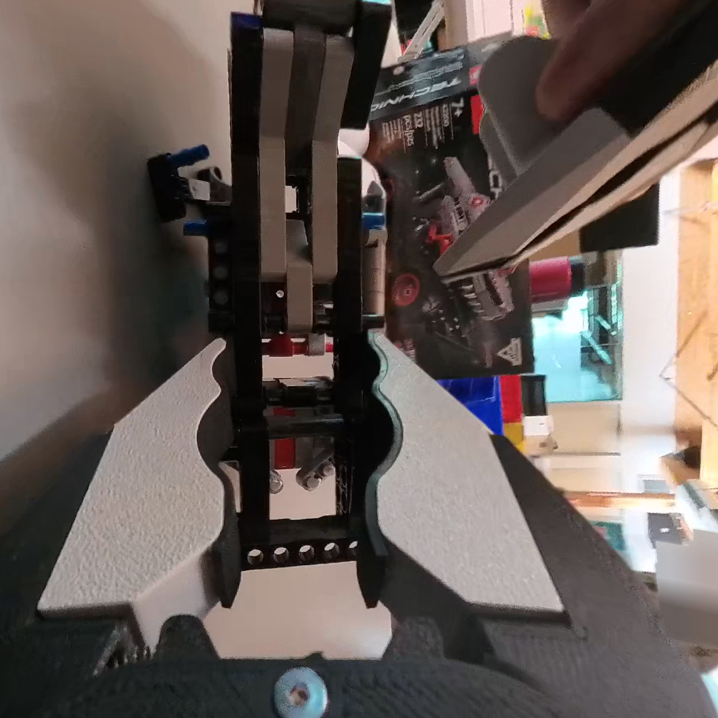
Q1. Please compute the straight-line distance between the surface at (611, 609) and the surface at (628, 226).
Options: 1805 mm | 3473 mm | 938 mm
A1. 1805 mm

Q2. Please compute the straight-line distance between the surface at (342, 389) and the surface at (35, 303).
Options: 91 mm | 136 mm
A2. 91 mm

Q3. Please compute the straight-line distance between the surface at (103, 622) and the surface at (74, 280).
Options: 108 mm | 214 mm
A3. 108 mm

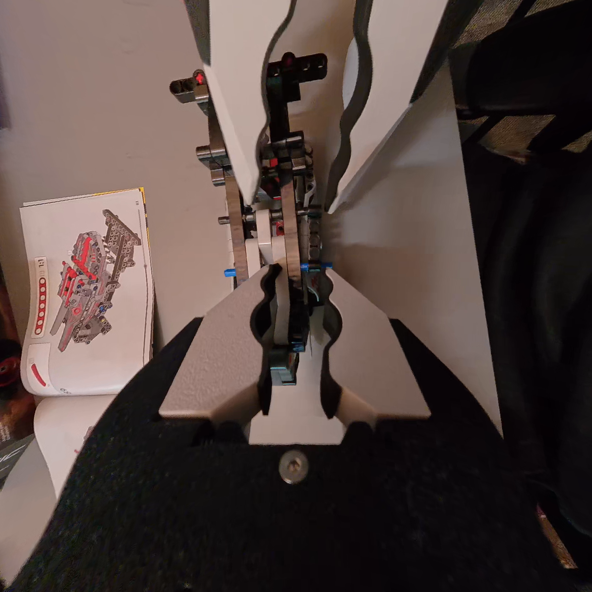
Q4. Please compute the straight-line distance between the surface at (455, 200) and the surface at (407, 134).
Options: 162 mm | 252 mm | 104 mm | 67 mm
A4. 67 mm

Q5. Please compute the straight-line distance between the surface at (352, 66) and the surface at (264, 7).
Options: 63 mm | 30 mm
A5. 63 mm

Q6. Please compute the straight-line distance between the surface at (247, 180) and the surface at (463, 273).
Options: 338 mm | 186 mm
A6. 186 mm

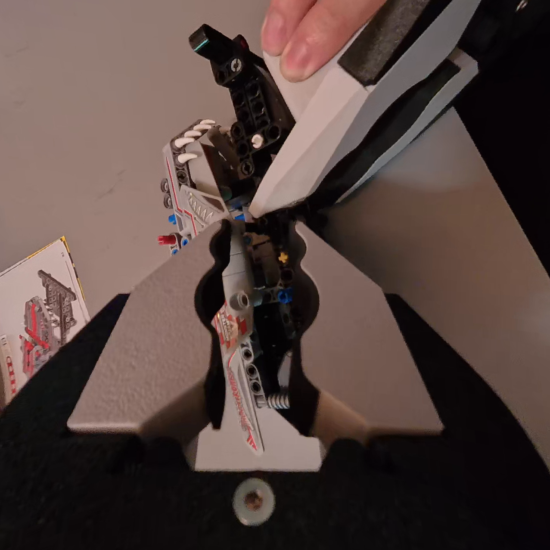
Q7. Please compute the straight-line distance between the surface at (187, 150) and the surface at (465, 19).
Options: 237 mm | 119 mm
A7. 119 mm

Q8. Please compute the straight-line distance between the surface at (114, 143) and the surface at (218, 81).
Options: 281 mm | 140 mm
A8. 140 mm

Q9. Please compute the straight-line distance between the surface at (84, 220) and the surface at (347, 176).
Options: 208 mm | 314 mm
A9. 208 mm

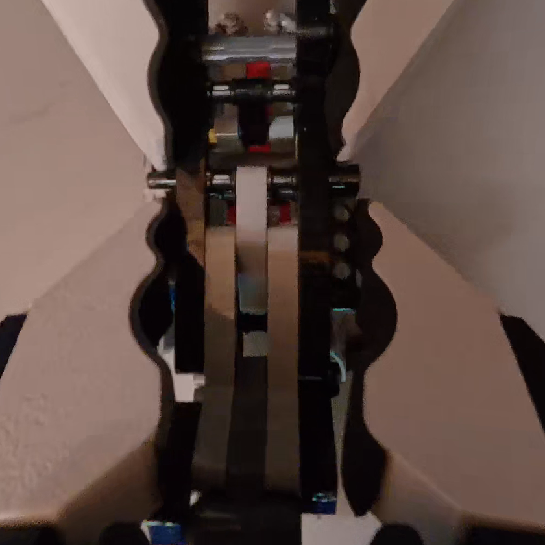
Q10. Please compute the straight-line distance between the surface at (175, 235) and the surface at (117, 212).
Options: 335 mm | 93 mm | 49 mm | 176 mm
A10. 93 mm

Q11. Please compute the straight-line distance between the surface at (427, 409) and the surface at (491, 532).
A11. 18 mm

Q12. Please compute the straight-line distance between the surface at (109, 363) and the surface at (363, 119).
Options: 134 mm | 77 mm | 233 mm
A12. 77 mm

